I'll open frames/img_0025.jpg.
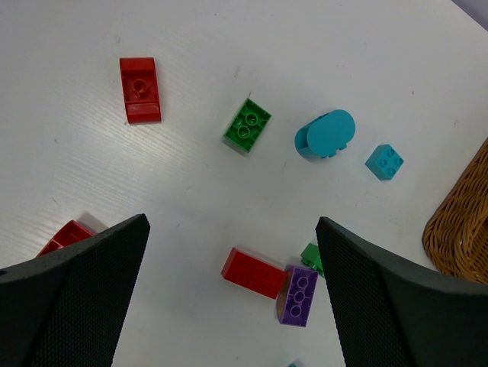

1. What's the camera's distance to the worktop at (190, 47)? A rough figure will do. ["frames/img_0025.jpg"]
12 in
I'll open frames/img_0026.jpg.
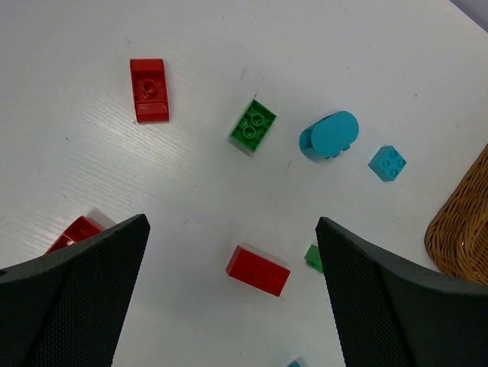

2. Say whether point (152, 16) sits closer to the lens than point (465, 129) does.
yes
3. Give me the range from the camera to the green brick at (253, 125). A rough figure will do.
12 in
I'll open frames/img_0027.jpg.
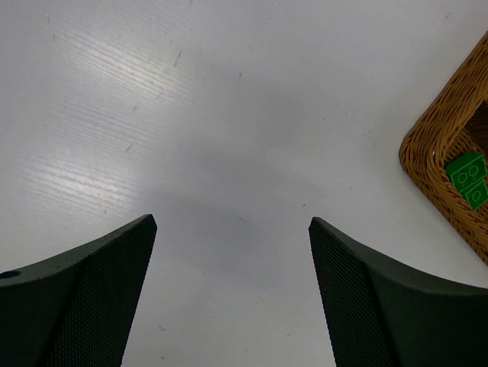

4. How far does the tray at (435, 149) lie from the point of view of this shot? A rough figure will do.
12 in
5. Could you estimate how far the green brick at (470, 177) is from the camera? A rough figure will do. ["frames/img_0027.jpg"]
14 in
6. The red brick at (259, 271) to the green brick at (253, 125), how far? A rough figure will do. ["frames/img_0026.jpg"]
6 in
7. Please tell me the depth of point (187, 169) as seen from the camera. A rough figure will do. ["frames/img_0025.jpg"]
12 in
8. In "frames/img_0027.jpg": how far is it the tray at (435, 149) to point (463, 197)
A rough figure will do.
4 in
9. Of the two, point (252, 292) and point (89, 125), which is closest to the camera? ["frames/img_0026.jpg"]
point (89, 125)
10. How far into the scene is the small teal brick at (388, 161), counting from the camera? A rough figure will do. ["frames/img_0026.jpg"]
14 in
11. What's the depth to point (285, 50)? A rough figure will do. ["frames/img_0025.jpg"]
13 in
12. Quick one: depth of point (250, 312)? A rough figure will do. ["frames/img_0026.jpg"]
13 in
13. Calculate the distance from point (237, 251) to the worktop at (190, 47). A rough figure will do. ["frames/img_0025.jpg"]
9 in
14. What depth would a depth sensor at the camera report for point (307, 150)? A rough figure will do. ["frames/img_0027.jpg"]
13 in
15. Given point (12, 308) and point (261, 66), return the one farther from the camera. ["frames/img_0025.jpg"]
point (261, 66)
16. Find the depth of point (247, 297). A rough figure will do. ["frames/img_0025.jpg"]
13 in
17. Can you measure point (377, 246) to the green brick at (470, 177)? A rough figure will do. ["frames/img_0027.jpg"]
5 in
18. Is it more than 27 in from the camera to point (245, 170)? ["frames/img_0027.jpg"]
no
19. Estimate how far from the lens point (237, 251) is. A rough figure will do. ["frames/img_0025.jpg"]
12 in
